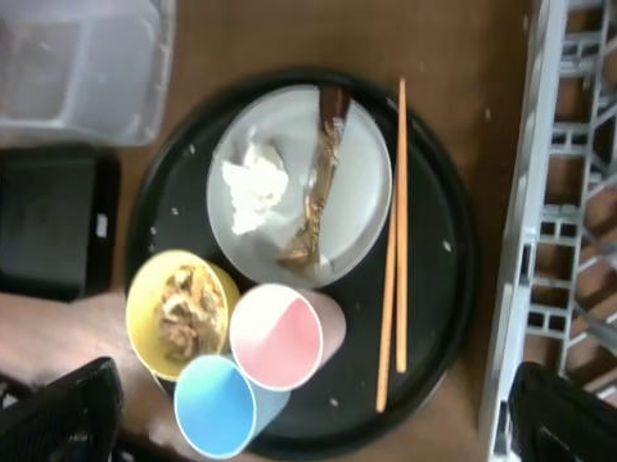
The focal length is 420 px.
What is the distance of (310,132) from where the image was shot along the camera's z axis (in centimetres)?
40.2

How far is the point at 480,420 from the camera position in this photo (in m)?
0.320

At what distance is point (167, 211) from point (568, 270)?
388 millimetres

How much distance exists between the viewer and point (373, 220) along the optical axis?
1.193 ft

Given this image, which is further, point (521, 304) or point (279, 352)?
point (279, 352)

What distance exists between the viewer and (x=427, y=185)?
1.162ft

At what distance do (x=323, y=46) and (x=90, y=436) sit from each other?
40.3 centimetres

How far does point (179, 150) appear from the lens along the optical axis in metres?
0.459

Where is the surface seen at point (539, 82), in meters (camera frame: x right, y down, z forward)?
(0.135, -0.087, 0.242)

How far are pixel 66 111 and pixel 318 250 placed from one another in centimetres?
27.4

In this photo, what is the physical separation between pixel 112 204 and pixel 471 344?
16.25 inches

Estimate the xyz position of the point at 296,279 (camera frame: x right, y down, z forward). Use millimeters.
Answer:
(-11, 44, 383)

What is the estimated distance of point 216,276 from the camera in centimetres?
38.5

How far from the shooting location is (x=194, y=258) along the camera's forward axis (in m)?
0.403

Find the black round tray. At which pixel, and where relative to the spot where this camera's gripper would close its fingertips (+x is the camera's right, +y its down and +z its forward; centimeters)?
(436, 258), offset (10.6, -1.2, 25.1)

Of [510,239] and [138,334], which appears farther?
[138,334]

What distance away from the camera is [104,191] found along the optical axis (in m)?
0.481

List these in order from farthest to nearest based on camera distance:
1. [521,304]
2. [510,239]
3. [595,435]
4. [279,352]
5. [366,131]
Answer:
[366,131]
[279,352]
[510,239]
[521,304]
[595,435]
